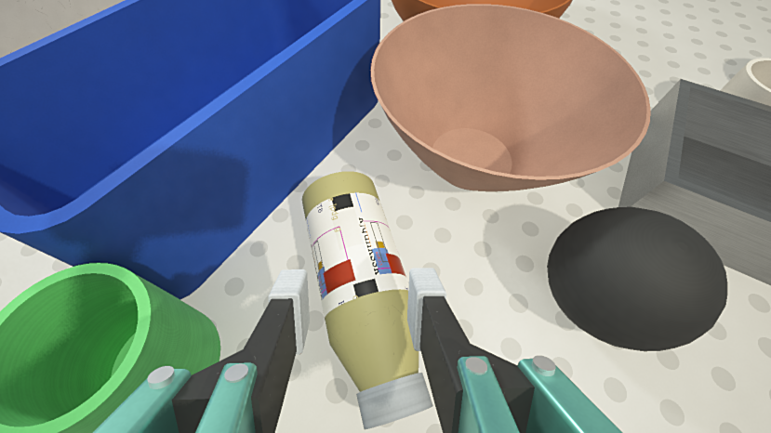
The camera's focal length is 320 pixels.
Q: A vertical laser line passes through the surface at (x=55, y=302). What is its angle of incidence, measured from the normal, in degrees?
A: 90°
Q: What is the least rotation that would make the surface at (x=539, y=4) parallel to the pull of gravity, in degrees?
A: 38°
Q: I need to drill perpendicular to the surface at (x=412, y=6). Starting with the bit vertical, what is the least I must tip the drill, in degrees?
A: 83°
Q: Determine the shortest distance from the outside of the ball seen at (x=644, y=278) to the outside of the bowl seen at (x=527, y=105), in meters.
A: 0.020 m
